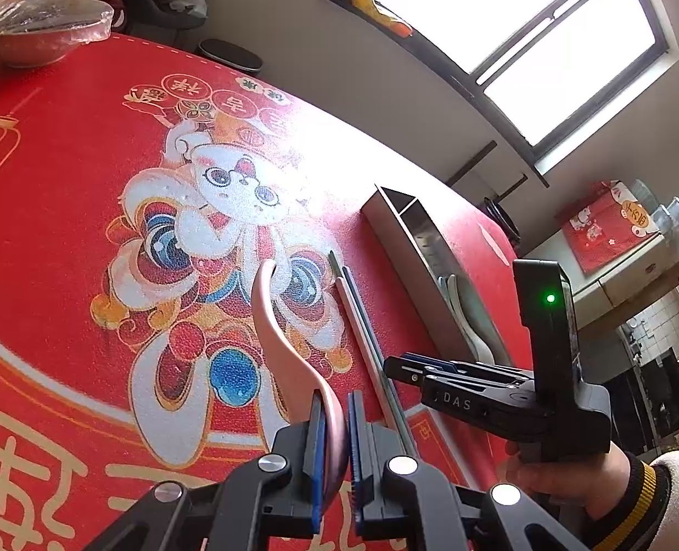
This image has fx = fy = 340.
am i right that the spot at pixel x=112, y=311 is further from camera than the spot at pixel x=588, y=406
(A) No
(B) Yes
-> (B) Yes
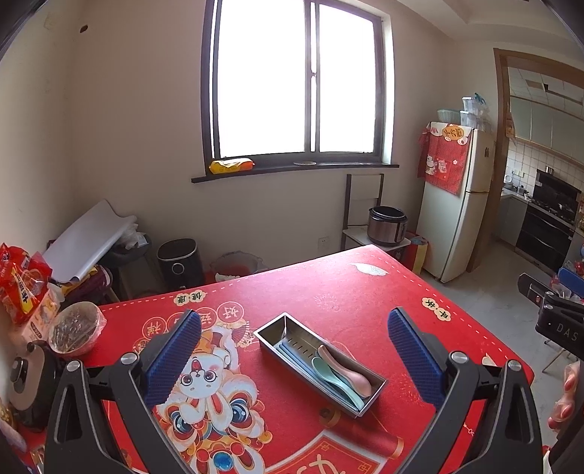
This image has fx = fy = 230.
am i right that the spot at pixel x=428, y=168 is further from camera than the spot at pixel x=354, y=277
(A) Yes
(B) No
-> (A) Yes
